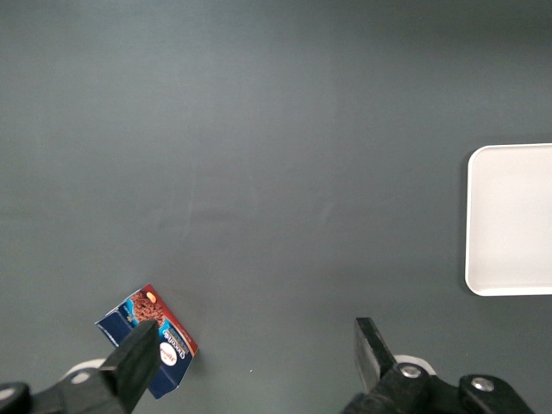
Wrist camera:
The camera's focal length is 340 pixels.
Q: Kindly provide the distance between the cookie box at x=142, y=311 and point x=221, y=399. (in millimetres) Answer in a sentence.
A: From the cookie box at x=142, y=311 to point x=221, y=399 it is 246 millimetres.
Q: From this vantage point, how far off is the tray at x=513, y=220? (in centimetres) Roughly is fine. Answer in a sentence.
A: The tray at x=513, y=220 is at a depth of 59 centimetres.
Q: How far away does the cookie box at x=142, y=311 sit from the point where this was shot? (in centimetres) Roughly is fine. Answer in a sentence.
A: Seen from the camera, the cookie box at x=142, y=311 lies at a depth of 56 centimetres.
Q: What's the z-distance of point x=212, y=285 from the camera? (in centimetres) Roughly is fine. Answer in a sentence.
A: Relative to the camera, point x=212, y=285 sits at a depth of 62 centimetres.
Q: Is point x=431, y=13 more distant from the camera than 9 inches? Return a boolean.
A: True
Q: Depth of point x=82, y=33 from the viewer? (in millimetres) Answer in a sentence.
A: The distance between the lens and point x=82, y=33 is 578 millimetres.
